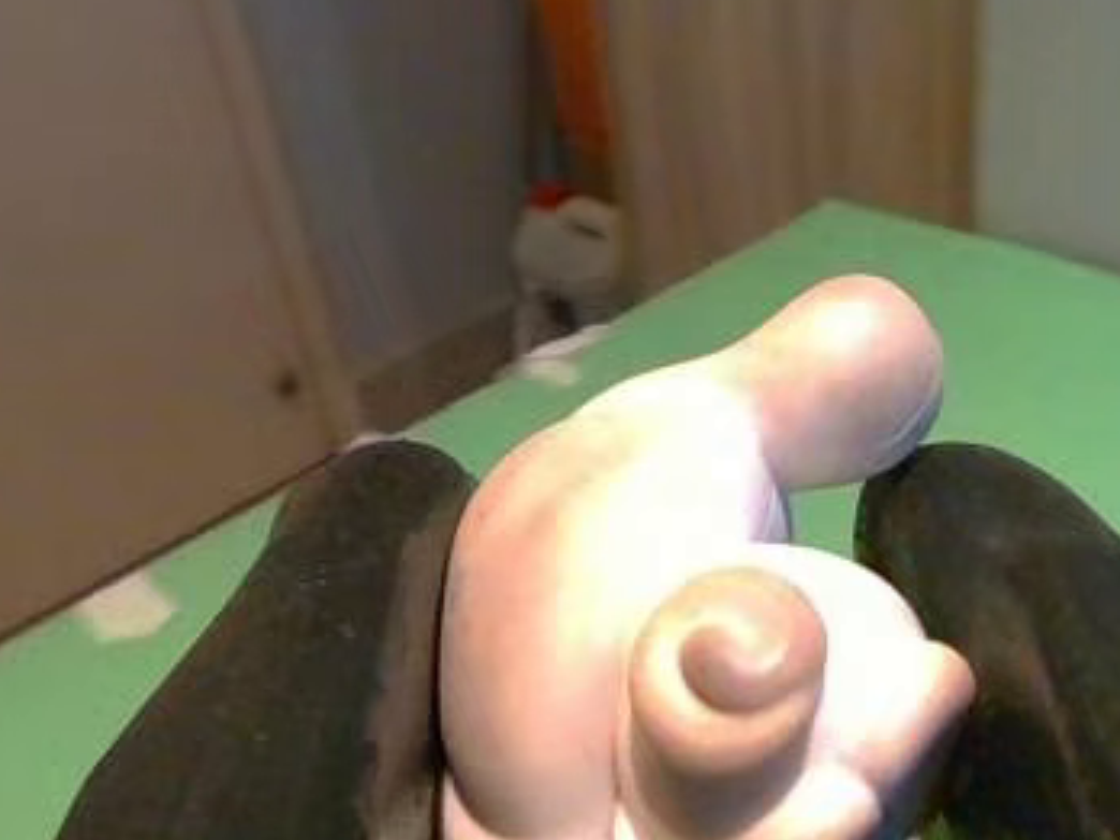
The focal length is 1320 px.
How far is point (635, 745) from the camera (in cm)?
7.1
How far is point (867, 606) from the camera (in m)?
0.076
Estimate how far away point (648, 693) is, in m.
0.070
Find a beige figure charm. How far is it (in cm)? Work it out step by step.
Position in the image: (690, 700)
Endpoints: (444, 734), (969, 683)
Size in pixels = sqrt((969 - 444)^2 + (734 - 683)^2) = 527 px
Real size ≈ 3.0 cm
Distance = focal length * real size / size in pixels = 1320 * 3.0 / 527 = 7.5 cm
